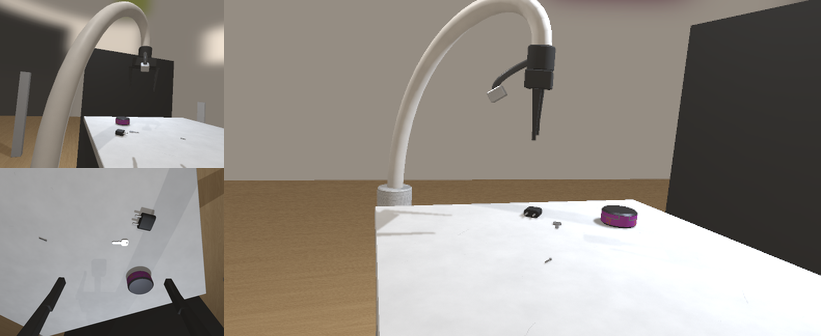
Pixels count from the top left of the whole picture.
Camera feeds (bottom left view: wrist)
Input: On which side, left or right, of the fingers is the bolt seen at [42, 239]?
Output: left
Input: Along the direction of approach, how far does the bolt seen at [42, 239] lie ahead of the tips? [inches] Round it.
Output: 7 in
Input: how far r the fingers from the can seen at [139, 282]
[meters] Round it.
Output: 0.27 m
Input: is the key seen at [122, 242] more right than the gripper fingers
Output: yes
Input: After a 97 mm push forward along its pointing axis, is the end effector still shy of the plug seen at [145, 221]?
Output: yes
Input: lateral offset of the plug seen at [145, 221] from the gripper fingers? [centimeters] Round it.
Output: 7 cm to the right
